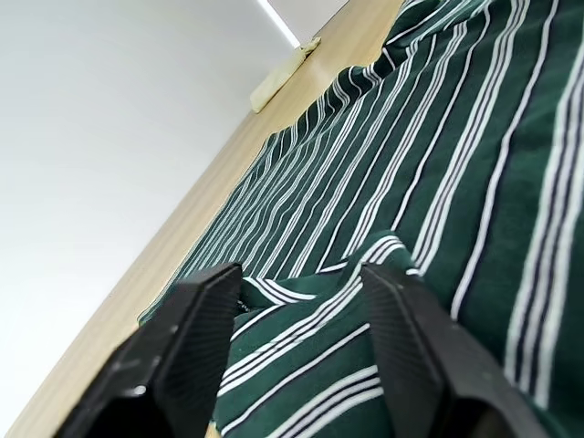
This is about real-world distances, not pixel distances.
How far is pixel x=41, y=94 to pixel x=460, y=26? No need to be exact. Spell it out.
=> sixty-eight centimetres
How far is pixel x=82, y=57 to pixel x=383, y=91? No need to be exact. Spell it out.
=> sixty-three centimetres
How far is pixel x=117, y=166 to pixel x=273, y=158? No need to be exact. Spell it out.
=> forty centimetres
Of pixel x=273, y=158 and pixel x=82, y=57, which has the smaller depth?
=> pixel x=273, y=158
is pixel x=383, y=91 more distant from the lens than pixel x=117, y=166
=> no
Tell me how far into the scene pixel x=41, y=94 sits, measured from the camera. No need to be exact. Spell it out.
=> fifty-one centimetres
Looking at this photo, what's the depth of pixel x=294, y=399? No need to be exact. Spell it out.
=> twelve centimetres
